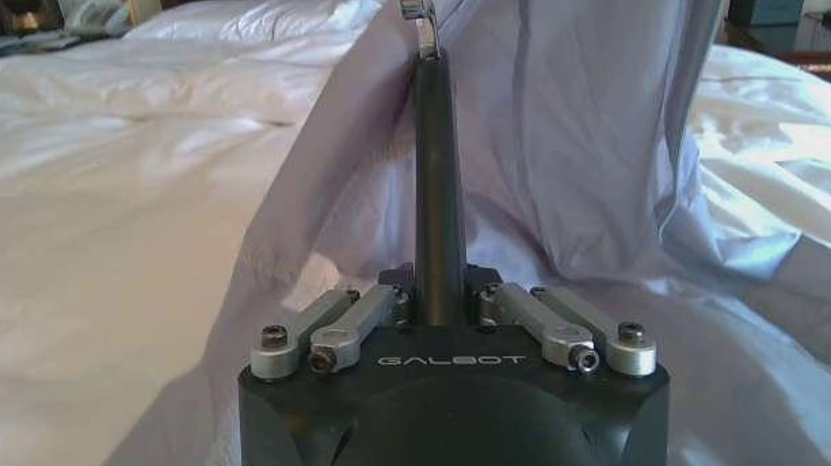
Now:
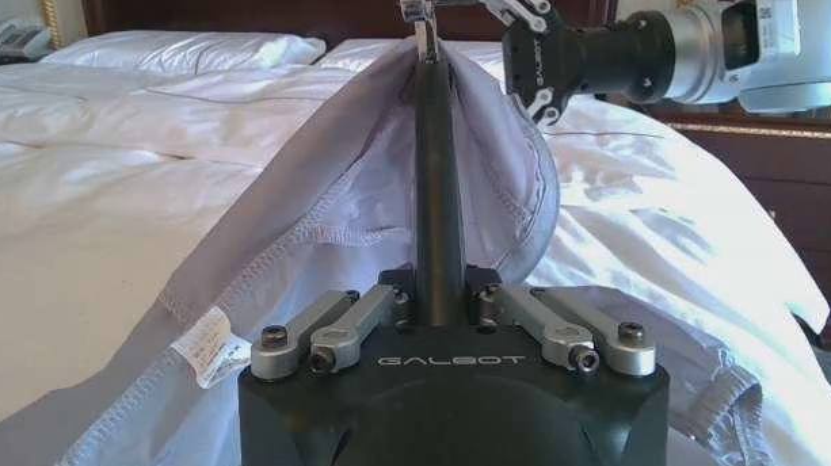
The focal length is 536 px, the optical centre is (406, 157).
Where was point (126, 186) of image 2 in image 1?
[238, 155]
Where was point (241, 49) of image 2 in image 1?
[316, 12]
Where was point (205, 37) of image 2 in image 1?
[277, 2]
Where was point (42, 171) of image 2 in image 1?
[154, 143]
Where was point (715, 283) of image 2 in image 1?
out of view
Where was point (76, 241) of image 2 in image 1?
[204, 211]
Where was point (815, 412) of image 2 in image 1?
out of view
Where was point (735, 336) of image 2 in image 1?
out of view
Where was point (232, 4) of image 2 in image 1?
out of view
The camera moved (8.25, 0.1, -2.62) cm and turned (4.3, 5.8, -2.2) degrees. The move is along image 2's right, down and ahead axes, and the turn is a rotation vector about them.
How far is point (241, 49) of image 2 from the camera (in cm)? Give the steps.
Same point in image 1: (316, 12)
Lens distortion: small
With the camera's turn undone = (316, 12) rotated by (-4.3, -5.8, 2.2) degrees = (266, 47)
Disparity in x = 266 − 241 = 25 px
Pixels from centre = 266 − 406 = -140 px
Depth = (focal length × move right − pixels from centre × move ahead) / disparity = (536 × 8.25 − (-140) × (-2.62)) / 25 = (4422 − 366.8) / 25 = 4055.2 / 25 = 162.2 cm
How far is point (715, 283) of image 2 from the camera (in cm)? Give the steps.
Same point in image 1: out of view, so can't triangulate
Estimated depth ≈ 55.4 cm
